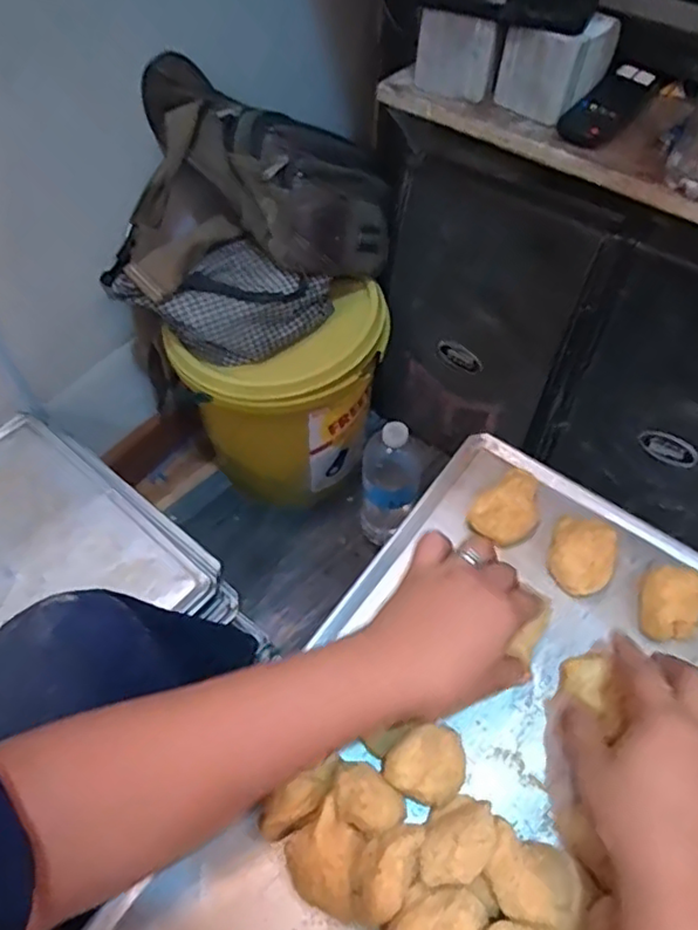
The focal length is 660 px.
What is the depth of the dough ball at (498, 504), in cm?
50.6
